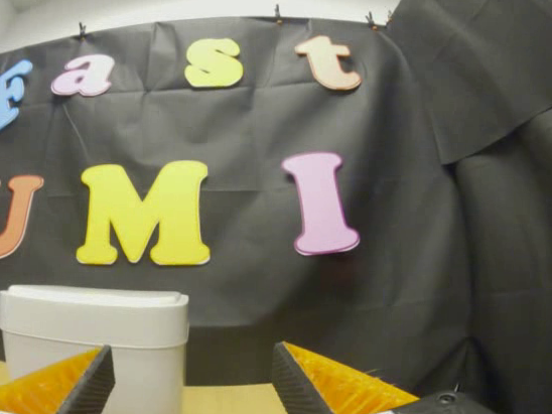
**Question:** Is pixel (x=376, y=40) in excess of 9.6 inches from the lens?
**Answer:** Yes.

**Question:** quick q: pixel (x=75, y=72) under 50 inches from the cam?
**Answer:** Yes.

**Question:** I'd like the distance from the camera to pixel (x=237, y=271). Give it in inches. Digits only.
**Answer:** 22.1

